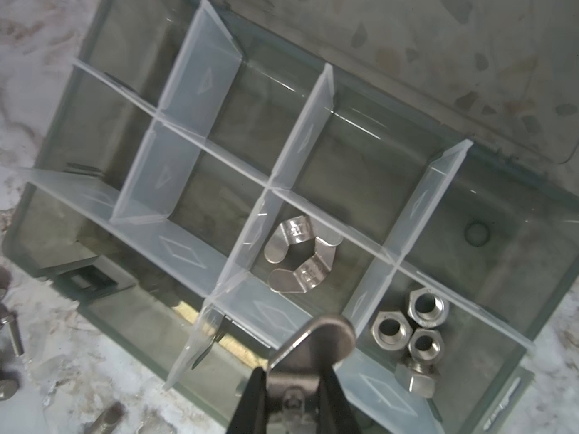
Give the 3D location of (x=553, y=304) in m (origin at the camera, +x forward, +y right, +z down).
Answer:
(0.130, 0.125, 0.039)

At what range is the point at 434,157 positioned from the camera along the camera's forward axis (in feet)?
0.556

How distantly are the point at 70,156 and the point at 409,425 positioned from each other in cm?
26.5

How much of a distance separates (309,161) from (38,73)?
0.800ft

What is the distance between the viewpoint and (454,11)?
18.0 cm

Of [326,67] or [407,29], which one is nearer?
[326,67]

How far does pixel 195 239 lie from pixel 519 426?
248 millimetres

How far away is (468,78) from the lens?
179 millimetres

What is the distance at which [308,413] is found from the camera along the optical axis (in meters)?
0.080

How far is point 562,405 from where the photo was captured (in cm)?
17.4

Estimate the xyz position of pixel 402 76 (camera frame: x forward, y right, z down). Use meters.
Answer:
(0.187, 0.075, -0.087)

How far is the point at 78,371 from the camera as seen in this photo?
24.2 centimetres

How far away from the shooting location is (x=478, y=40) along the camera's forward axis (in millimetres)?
178

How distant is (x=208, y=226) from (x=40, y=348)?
193 mm

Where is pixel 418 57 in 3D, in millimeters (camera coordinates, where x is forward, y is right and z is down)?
(185, 85, -98)

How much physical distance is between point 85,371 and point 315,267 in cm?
21.9

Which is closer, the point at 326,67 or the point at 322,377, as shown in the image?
the point at 322,377

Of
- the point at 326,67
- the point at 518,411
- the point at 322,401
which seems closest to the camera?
the point at 322,401

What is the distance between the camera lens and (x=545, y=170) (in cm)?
17.2

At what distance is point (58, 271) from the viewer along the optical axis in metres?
0.194

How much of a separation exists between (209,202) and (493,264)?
20.0 cm

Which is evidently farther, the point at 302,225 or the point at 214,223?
the point at 214,223

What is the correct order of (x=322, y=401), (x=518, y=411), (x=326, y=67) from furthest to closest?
(x=518, y=411) → (x=326, y=67) → (x=322, y=401)
